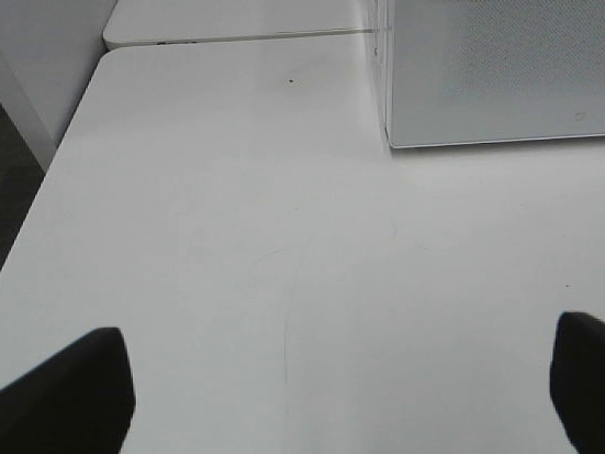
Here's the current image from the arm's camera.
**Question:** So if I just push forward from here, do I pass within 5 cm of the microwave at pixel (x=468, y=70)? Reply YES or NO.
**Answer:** NO

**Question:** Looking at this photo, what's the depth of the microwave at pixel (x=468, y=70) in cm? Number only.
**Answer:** 46.7

